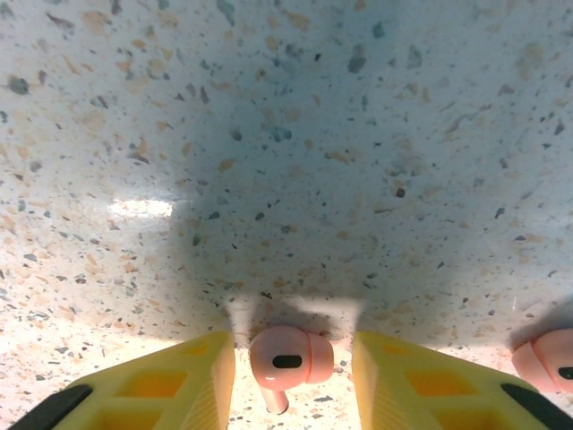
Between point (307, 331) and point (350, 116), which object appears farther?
point (307, 331)

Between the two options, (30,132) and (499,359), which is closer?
(30,132)

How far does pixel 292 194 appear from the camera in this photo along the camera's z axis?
73mm

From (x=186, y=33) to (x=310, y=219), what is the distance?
42 millimetres

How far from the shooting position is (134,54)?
6.1cm

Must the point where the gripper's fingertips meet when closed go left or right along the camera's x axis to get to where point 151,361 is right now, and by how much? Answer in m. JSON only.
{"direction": "left", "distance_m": 0.030}

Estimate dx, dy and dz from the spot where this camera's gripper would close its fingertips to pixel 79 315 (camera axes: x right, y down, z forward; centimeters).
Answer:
(-5.8, -0.8, 0.1)

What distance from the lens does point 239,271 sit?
0.084 m

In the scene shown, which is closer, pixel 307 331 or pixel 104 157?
pixel 104 157

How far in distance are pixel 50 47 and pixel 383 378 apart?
86 millimetres

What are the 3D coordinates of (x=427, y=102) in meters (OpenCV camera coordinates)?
(0.025, -0.021, 0.063)

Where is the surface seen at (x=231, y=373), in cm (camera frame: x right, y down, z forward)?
(-1.4, 4.0, 9.0)

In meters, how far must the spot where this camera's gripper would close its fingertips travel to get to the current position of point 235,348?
0.017

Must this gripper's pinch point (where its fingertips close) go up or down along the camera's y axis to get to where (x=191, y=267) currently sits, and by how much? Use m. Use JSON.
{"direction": "up", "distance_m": 0.023}

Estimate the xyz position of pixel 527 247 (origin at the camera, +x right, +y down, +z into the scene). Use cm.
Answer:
(5.3, 0.6, 7.7)

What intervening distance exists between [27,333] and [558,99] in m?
0.139

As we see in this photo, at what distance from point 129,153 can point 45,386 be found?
0.090 m

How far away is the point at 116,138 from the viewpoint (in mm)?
69

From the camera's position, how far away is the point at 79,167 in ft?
0.238

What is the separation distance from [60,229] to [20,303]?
0.030 metres

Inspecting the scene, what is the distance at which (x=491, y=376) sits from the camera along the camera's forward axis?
0.214ft

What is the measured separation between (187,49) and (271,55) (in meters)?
0.015

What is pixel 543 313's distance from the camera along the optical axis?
8.6cm

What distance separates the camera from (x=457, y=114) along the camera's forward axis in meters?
0.064

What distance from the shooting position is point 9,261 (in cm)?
8.6
